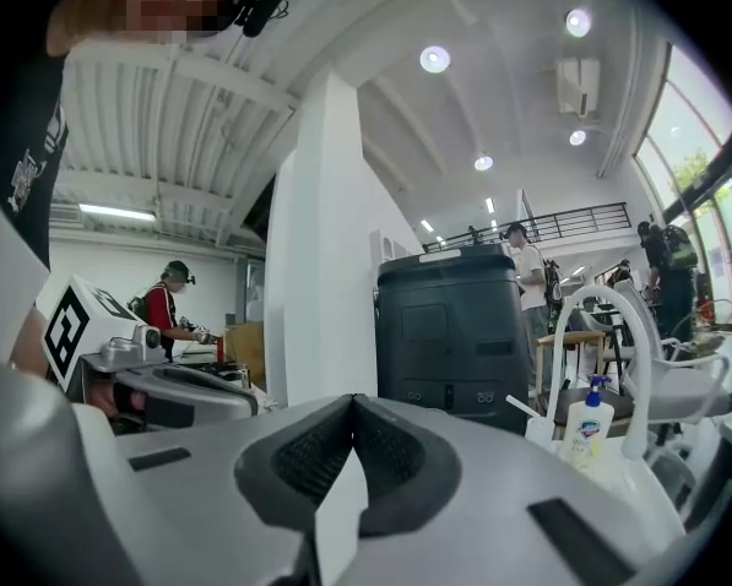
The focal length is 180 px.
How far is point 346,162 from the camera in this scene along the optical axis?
64.9 centimetres

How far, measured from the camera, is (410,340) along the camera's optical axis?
2.016 feet

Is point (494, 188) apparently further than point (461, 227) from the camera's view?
No

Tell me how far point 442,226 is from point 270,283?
578.1 centimetres

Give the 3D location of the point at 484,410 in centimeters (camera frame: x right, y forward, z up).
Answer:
(38.0, 46.9, -36.4)

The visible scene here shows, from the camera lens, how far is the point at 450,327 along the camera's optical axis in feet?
1.840

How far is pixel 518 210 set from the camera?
183.48 inches

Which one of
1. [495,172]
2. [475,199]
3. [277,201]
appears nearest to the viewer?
[277,201]

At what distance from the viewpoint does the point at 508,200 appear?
14.900 feet

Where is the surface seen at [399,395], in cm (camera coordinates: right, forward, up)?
(12.1, 60.3, -36.4)

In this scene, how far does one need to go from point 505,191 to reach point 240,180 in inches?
248.76

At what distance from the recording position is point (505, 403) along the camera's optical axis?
449mm

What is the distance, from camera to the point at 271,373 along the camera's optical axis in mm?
1162

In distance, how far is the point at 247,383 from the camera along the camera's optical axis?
0.682m

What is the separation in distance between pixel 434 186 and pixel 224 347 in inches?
225.68

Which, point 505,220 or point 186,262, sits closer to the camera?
point 186,262

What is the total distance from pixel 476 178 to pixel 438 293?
220.07 inches

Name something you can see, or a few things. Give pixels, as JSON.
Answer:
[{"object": "bottle", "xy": [591, 434]}]
